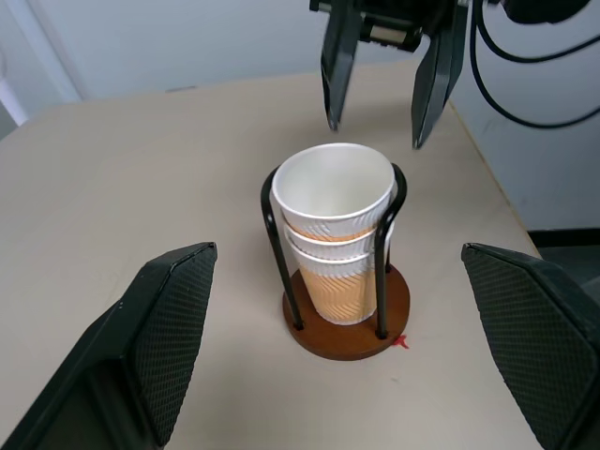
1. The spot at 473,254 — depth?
Approximately 98 millimeters
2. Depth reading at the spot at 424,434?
Approximately 222 millimeters
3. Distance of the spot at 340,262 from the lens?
Approximately 221 millimeters
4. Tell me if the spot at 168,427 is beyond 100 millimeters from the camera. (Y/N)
N
